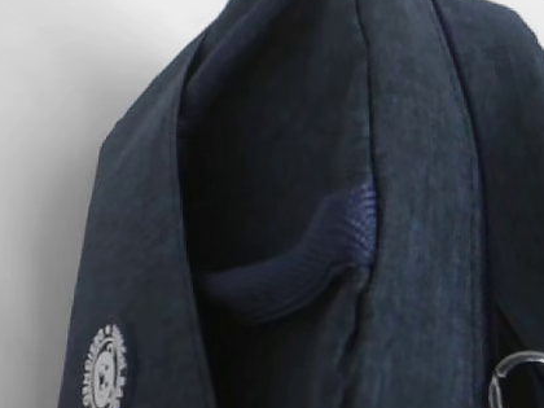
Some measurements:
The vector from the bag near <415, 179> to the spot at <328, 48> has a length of 4.2 cm.
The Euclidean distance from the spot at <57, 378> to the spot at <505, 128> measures 19.5 cm.
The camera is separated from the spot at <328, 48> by 15.5 cm.
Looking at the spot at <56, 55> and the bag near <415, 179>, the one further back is the spot at <56, 55>.
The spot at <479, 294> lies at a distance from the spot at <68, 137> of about 22.9 cm.
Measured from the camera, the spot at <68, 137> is 31.2 cm away.
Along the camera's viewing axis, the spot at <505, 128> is 18.1 cm out.
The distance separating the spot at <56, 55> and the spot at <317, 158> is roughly 22.7 cm.
